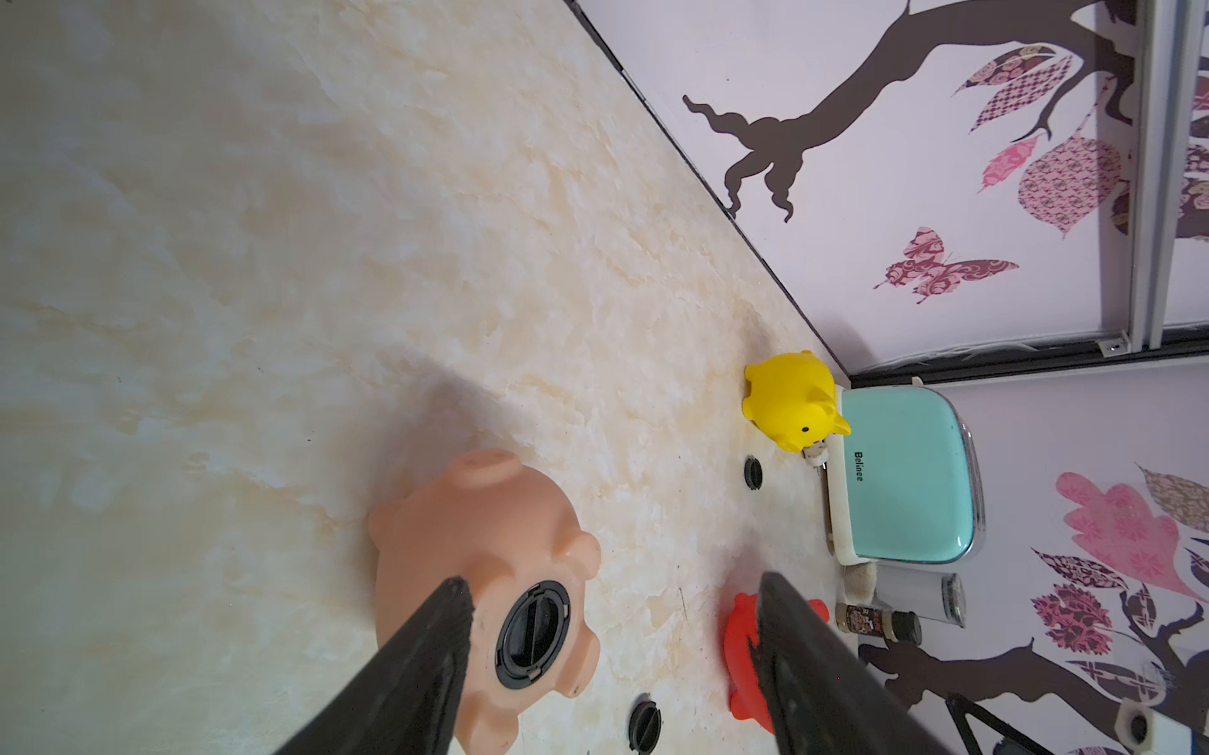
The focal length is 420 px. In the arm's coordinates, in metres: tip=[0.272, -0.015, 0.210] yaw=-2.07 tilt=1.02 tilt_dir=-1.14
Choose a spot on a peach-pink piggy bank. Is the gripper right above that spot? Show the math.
Peach-pink piggy bank: at (484, 542)
Where the gripper would land: (400, 548)
Offset right in the image ≈ 0.025 m
Offset up in the image ≈ 0.003 m
Image right, in the arm's axes = (cos(yaw), sin(yaw)) = (cos(-2.07), sin(-2.07)) = (-0.479, -0.878)
Image up, in the arm's axes = (-sin(yaw), cos(yaw)) = (0.878, -0.479)
Move = offset right × image right + offset up × image up = 0.025 × (-0.479, -0.878) + 0.003 × (0.878, -0.479) = (-0.009, -0.023) m
Goal = tip + move = (0.272, -0.015) + (-0.009, -0.023) = (0.263, -0.038) m
Distance to move = √((-0.009)² + (-0.023)²) = 0.025 m
Lined up (within 0.02 m)? 0.025 ≥ 0.02, so no
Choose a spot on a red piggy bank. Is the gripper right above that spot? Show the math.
Red piggy bank: at (738, 653)
Where the gripper would land: (400, 548)
Offset right in the image ≈ 0.357 m
Offset up in the image ≈ -0.124 m
Image right, in the arm's axes = (cos(yaw), sin(yaw)) = (cos(-2.07), sin(-2.07)) = (-0.479, -0.878)
Image up, in the arm's axes = (-sin(yaw), cos(yaw)) = (0.878, -0.479)
Move = offset right × image right + offset up × image up = 0.357 × (-0.479, -0.878) + (-0.124) × (0.878, -0.479) = (-0.280, -0.254) m
Goal = tip + move = (0.272, -0.015) + (-0.280, -0.254) = (-0.008, -0.269) m
Distance to move = √((-0.280)² + (-0.254)²) = 0.378 m
Lined up (within 0.02 m)? 0.378 ≥ 0.02, so no
